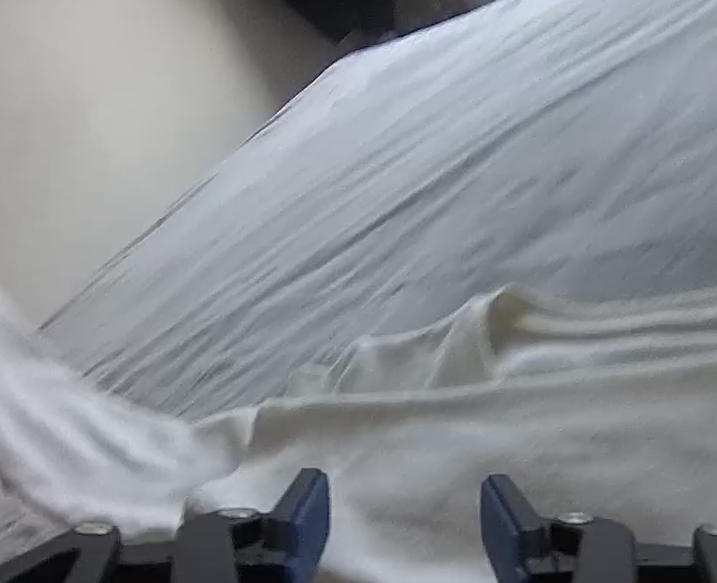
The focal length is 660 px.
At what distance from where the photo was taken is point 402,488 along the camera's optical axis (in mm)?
230

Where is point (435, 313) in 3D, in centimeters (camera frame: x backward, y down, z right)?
(-32.8, 1.1, 3.8)

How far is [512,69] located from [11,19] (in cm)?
171.0

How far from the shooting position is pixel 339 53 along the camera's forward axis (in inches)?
89.30

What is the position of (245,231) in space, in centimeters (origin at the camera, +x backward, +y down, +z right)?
(-75.5, -7.0, -13.0)

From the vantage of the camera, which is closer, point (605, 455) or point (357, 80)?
point (605, 455)

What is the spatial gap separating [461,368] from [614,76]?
1.060 feet

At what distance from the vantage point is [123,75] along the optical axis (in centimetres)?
194.3

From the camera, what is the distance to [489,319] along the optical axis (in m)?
0.270

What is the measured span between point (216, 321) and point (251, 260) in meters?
0.104

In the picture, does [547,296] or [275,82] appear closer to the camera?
[547,296]

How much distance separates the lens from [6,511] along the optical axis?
0.482 metres

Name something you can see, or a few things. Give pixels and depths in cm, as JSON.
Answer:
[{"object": "white shirt", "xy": [707, 449], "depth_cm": 15.8}, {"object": "bed", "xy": [574, 111], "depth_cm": 45.1}]

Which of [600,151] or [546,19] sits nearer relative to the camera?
[600,151]

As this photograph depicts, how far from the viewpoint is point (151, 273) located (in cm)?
91.0

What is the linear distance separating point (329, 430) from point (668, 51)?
38.6 cm

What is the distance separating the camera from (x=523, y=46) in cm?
73.1

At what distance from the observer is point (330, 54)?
2.310m
